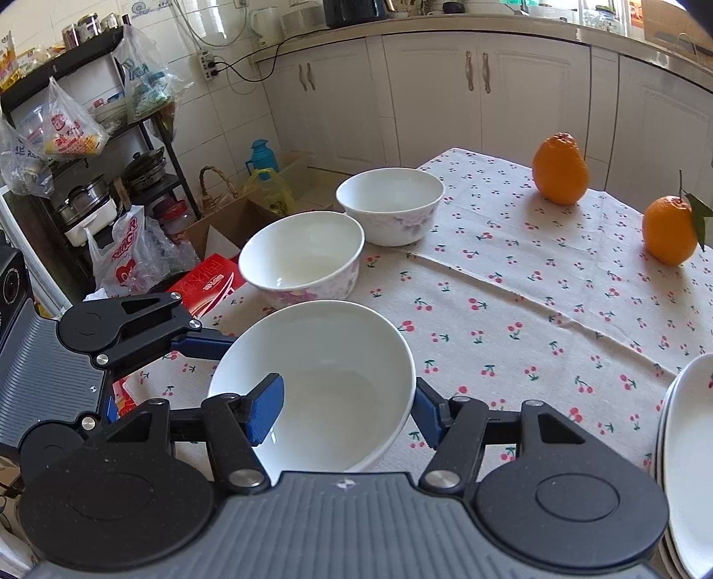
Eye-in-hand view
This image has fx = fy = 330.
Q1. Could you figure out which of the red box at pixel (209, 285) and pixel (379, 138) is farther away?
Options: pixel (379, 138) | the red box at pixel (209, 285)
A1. pixel (379, 138)

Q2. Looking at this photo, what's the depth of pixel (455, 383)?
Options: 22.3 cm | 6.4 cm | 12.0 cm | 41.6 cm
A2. 22.3 cm

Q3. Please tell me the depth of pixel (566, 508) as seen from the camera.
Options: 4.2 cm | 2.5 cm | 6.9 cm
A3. 4.2 cm

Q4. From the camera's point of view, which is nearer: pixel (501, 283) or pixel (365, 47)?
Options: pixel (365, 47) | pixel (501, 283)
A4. pixel (501, 283)

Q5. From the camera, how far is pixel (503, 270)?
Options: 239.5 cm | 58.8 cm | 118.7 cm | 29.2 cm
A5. 29.2 cm

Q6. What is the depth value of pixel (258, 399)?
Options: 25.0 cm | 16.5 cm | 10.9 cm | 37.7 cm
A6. 10.9 cm

